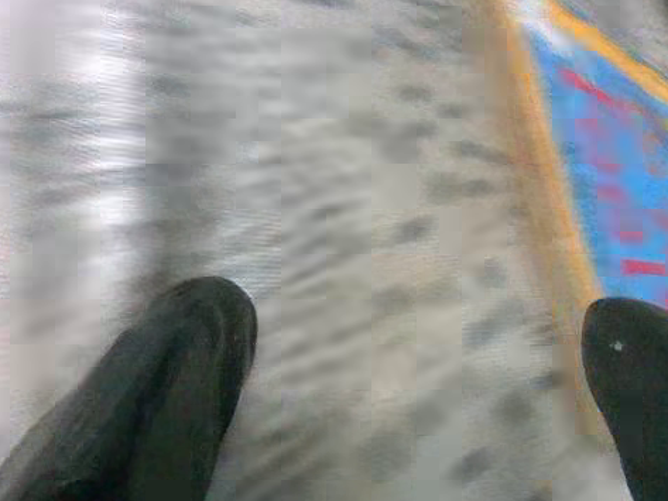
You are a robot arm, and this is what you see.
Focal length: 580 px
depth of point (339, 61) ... 132 mm
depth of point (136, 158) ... 98 mm
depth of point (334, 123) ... 125 mm
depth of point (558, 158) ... 166 mm
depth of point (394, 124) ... 135 mm
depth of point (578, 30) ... 208 mm
